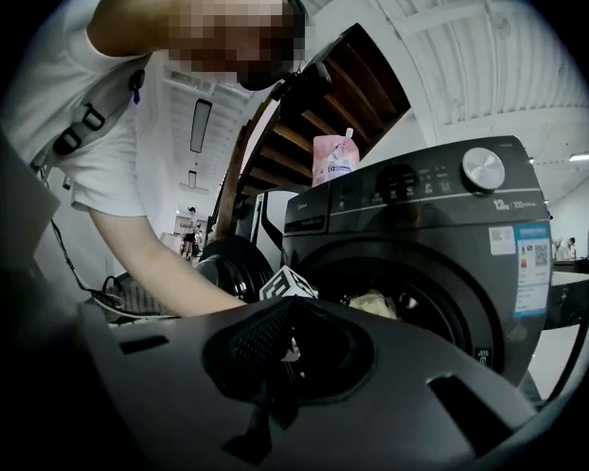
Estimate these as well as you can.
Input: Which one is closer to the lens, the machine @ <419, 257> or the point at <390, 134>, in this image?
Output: The machine @ <419, 257>
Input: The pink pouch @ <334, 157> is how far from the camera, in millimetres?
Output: Approximately 414 mm
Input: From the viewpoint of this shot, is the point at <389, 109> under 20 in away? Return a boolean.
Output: False
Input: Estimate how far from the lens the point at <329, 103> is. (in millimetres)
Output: Approximately 1038 mm
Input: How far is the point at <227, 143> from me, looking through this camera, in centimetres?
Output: Approximately 225.4 cm
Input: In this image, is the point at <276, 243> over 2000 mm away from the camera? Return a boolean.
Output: False
